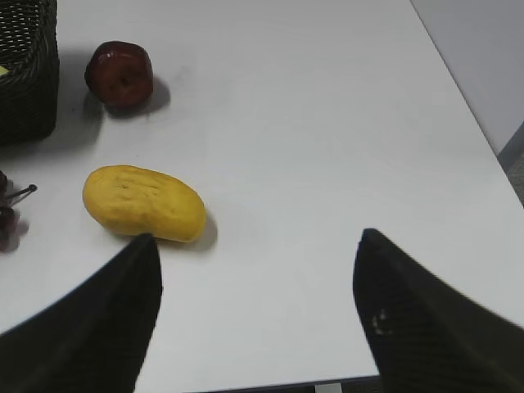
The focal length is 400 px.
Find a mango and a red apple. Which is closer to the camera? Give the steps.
Mango: at (143, 204), depth ≈ 32.4 cm
Red apple: at (119, 74), depth ≈ 42.5 cm
Comparison: 32.4 < 42.5
Closer to the camera: mango
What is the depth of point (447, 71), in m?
0.504
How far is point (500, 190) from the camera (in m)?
0.393
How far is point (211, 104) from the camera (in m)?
0.473
